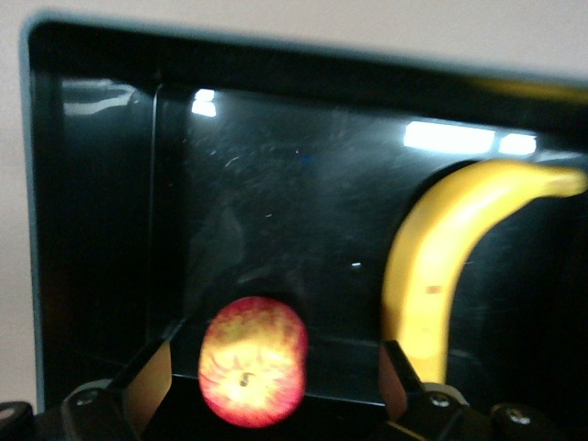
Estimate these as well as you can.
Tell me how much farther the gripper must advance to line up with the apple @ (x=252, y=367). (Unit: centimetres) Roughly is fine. 3 cm more.
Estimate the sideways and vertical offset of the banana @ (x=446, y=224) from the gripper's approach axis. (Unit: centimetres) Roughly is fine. You'd move 10 cm right and 6 cm up.
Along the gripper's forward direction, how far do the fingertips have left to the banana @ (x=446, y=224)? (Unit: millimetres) 43 mm more.
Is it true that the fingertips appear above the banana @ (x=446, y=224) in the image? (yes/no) No.
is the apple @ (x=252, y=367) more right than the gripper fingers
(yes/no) No
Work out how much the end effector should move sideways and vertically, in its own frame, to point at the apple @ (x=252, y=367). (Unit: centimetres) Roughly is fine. The gripper should go 1 cm left and 2 cm down.
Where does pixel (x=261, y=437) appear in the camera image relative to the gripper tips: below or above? Pixel (x=261, y=437) appears below the gripper tips in the camera image.
